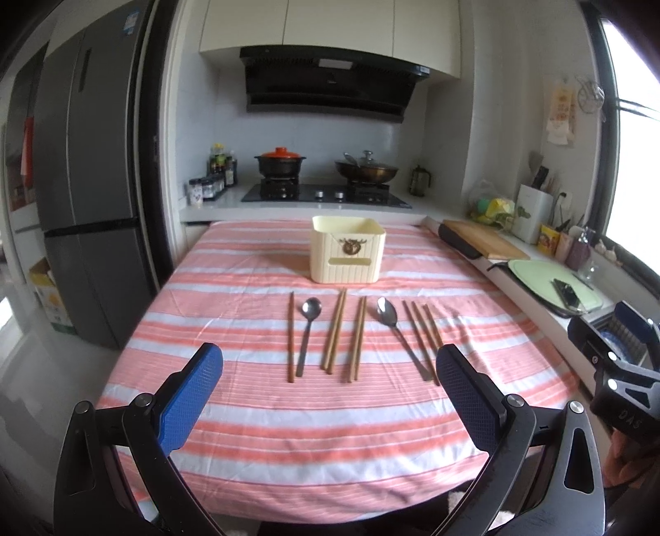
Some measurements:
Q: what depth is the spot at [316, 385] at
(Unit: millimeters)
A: about 336 millimeters
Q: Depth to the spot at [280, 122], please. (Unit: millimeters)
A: about 1242 millimeters
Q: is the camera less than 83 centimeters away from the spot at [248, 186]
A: no
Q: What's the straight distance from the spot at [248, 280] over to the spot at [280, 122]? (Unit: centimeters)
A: about 110.2 centimeters
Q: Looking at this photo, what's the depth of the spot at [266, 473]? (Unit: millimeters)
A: about 211 millimeters
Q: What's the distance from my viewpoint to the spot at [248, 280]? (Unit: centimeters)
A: about 56.4 centimeters
